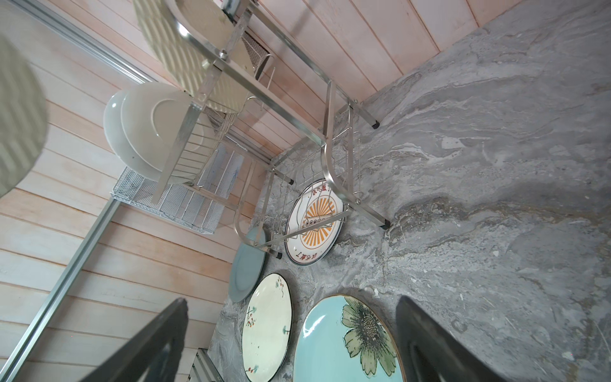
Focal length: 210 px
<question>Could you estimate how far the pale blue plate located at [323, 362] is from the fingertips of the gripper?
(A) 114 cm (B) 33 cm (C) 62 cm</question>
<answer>(B) 33 cm</answer>
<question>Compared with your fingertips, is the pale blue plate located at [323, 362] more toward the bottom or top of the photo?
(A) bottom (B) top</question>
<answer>(A) bottom</answer>
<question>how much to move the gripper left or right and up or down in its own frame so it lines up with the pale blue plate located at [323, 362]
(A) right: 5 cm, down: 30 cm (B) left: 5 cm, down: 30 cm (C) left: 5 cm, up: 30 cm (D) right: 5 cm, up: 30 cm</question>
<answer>(A) right: 5 cm, down: 30 cm</answer>
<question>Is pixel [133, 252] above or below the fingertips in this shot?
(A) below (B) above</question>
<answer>(B) above</answer>
